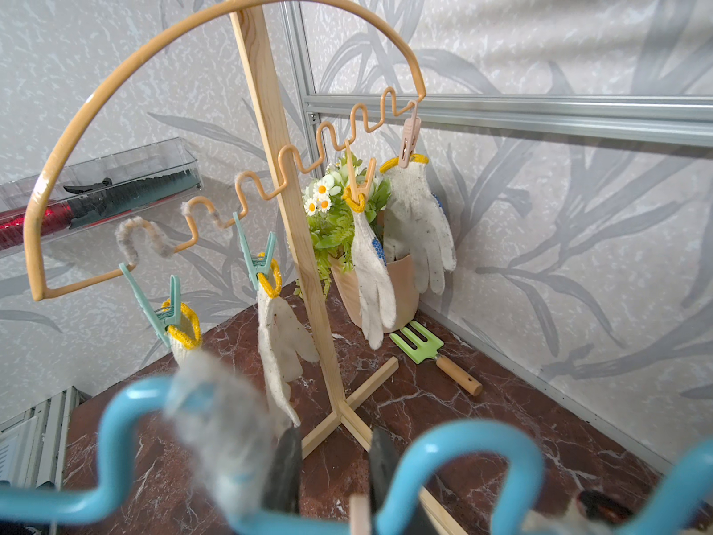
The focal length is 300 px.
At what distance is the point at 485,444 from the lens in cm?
7.1

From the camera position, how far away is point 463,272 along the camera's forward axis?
1.926ft

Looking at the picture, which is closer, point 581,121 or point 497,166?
point 581,121

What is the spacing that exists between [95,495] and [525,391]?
57.0 cm

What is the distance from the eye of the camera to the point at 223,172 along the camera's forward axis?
0.665m

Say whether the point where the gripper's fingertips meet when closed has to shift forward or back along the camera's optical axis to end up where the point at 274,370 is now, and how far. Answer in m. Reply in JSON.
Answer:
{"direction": "forward", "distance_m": 0.201}

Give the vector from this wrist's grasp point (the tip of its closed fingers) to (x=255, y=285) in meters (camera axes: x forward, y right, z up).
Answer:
(0.186, -0.090, 0.035)

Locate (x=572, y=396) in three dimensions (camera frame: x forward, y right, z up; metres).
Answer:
(0.511, 0.342, -0.192)

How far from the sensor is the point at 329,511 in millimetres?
409

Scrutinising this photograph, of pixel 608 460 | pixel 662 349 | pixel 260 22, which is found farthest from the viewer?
pixel 608 460

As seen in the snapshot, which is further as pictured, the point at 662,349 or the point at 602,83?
the point at 662,349

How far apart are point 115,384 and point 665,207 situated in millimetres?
957

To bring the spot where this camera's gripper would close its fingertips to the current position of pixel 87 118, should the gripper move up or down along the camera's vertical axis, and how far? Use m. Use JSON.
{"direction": "up", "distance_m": 0.133}

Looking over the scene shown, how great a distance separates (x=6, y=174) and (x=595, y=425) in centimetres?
100.4

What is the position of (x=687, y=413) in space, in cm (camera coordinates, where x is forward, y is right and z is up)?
(40.0, 39.9, -16.5)

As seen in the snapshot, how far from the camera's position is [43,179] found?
160 mm

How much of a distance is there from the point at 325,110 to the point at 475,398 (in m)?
0.599

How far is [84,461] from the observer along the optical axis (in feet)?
1.626

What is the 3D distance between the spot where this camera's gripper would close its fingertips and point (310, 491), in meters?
0.422

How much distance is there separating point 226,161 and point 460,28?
19.86 inches

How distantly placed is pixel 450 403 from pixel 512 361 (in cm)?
15.3

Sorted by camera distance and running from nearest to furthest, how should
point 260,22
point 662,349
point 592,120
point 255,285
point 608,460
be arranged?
point 260,22, point 255,285, point 592,120, point 662,349, point 608,460

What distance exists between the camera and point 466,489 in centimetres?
41.6

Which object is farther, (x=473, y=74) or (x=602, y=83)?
(x=473, y=74)

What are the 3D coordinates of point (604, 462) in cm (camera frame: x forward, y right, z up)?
(42.7, 32.6, -24.1)

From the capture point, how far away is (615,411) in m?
0.468

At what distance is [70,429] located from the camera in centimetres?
55.3
